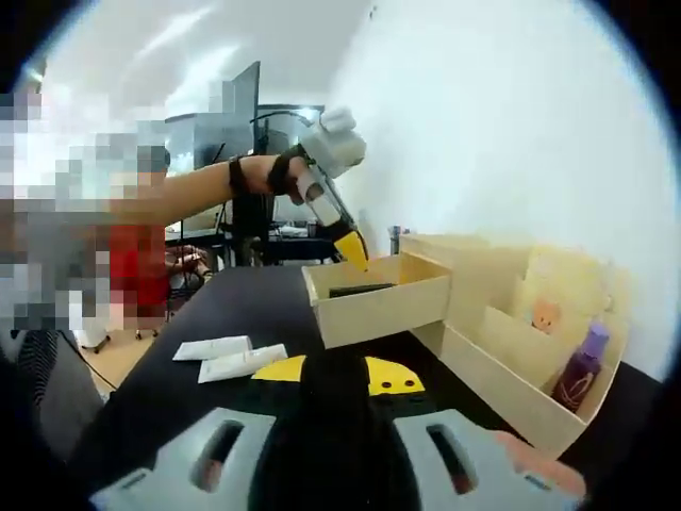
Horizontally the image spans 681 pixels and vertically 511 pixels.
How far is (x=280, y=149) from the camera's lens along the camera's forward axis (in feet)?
4.147

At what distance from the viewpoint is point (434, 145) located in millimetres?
618

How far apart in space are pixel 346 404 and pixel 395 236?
0.627 metres

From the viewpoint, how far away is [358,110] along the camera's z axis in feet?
4.128

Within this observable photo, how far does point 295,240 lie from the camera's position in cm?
139.9

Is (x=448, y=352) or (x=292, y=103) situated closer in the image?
(x=448, y=352)

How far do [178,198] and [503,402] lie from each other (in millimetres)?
484

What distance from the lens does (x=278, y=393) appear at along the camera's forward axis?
0.232 feet

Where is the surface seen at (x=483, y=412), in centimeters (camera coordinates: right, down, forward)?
(14.3, 15.7, 14.7)

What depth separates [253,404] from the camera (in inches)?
2.44

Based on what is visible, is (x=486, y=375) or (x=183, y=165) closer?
(x=486, y=375)

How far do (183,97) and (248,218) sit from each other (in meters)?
2.248

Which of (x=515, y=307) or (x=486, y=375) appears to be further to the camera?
(x=515, y=307)

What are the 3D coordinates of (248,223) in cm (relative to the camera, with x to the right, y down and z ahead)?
(-46.4, -16.3, 107.4)

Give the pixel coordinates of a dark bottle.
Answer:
[335,421]

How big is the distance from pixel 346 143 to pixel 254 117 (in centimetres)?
51.2

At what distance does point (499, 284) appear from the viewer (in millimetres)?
248

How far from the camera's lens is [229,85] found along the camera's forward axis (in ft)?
2.016
